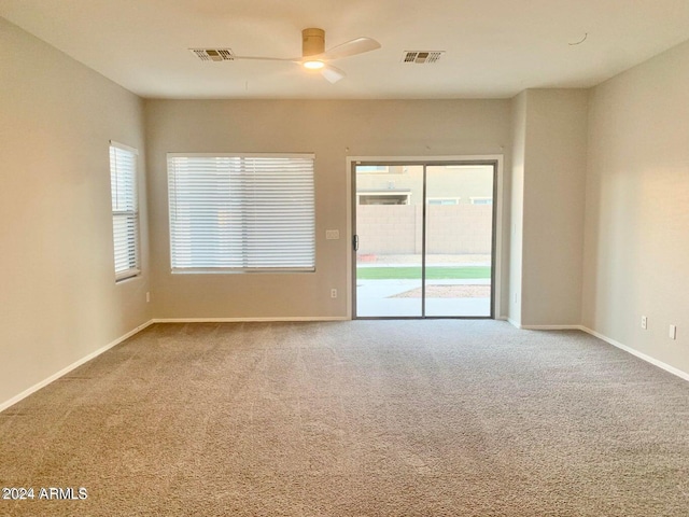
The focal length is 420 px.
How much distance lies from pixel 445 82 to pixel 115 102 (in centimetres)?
361

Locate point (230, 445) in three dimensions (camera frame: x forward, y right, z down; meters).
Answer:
(2.56, -0.68, 1.12)

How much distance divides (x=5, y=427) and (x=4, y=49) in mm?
2652

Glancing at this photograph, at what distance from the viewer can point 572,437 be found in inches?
103

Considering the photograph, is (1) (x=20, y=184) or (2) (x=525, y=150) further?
(2) (x=525, y=150)

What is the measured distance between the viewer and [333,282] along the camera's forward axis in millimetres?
5602

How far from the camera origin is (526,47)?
12.1 ft

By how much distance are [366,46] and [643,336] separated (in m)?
3.70

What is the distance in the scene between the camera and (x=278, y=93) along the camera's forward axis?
5066 mm

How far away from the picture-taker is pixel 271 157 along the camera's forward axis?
5.45 m

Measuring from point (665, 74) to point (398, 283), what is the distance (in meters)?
4.34

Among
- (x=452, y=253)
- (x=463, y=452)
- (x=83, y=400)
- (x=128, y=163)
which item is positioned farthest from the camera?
(x=452, y=253)

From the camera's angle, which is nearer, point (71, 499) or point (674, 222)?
point (71, 499)

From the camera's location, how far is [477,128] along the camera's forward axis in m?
5.45

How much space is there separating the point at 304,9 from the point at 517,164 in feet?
11.1

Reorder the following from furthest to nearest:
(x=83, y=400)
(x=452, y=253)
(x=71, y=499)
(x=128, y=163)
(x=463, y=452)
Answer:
(x=452, y=253)
(x=128, y=163)
(x=83, y=400)
(x=463, y=452)
(x=71, y=499)

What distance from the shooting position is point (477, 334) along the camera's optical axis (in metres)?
4.92

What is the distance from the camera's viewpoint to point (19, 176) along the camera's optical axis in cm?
322

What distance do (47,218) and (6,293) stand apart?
730 mm

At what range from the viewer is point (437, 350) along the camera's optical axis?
434 cm

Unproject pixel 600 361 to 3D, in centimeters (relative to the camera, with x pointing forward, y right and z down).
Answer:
(400, 241, 97)

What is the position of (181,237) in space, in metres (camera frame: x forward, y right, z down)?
(5.55, -2.13, -0.27)
